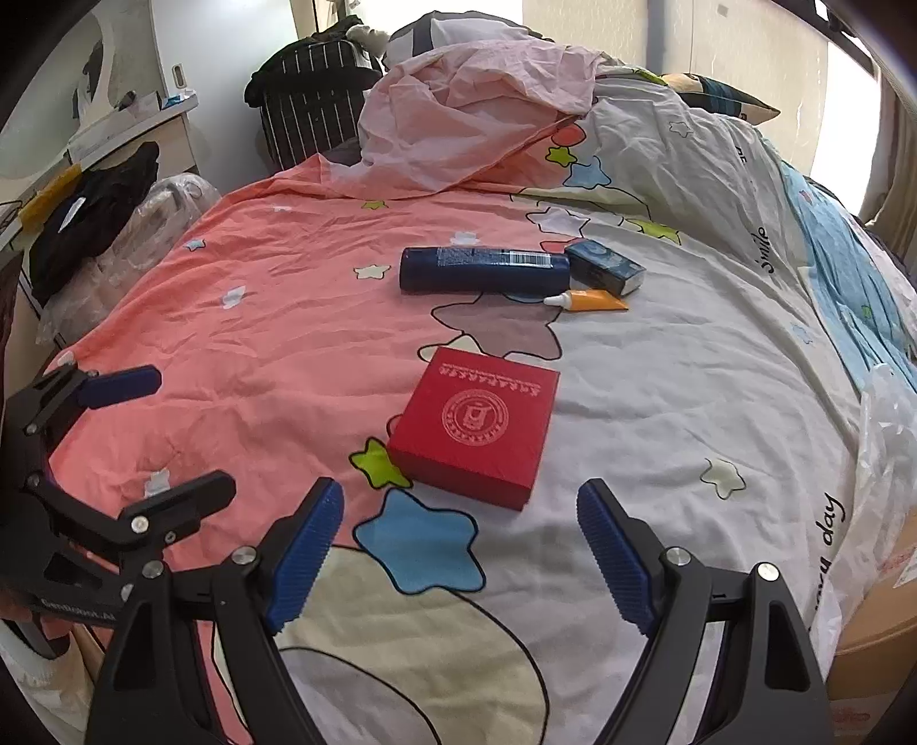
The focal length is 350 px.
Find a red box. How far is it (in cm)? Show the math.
Location: (473, 428)
Opposite edges: (407, 406), (543, 443)
Size in pixels = sqrt((543 - 407)^2 + (443 - 406)^2) = 141 px
True size ≈ 6.7 cm
Distance from the camera = focal length * true size / size in pixels = 350 * 6.7 / 141 = 16.6 cm
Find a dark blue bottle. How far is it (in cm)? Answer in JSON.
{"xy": [457, 267], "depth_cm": 25.8}
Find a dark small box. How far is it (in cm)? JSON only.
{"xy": [600, 267], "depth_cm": 25.6}
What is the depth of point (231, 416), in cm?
21.1
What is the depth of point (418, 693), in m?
0.12
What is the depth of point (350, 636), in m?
0.13
